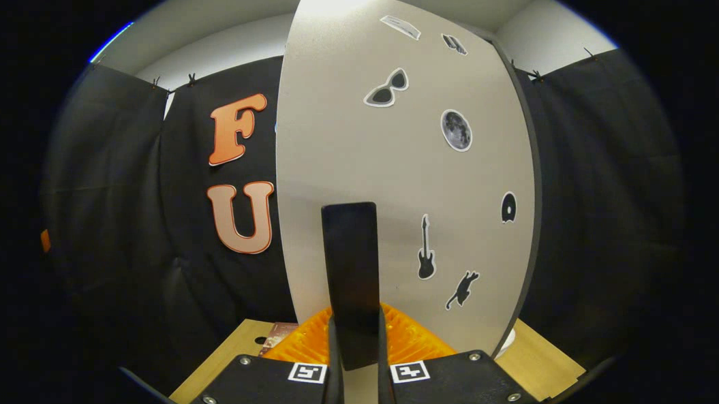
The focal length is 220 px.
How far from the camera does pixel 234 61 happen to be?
75.7cm

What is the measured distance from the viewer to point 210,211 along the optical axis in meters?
0.734

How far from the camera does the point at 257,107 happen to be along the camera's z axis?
2.416 feet

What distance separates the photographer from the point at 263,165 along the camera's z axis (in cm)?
73.8

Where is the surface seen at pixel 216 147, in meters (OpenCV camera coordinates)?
(-0.584, -0.257, 0.723)

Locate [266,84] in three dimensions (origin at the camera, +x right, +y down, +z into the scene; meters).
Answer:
(-0.399, -0.575, 0.744)

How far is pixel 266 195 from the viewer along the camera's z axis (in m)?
0.737

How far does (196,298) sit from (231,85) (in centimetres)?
113.3

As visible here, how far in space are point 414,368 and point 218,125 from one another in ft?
3.317

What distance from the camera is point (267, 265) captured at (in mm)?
760

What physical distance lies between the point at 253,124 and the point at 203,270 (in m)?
0.760

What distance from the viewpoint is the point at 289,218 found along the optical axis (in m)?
0.123

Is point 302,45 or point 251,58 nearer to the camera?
point 302,45

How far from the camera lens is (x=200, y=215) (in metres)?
0.735

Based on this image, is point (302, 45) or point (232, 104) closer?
point (302, 45)

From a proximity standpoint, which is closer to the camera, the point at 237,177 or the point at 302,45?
the point at 302,45

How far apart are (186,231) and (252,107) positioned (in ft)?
2.195

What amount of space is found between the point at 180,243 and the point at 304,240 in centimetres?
96.4

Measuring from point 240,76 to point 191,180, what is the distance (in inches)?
23.04

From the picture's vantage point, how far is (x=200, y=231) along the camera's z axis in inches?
29.12

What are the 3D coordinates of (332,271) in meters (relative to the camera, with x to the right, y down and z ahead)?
(-0.015, 0.045, 0.117)
